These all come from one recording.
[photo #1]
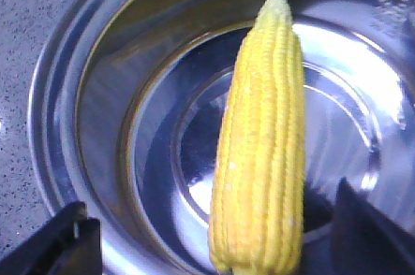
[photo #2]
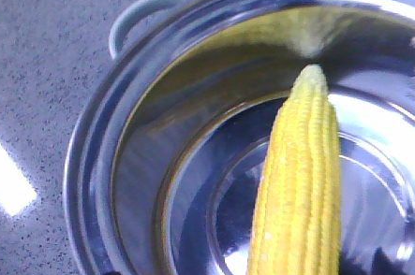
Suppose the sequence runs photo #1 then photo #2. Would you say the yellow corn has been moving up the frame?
no
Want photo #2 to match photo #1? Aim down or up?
down
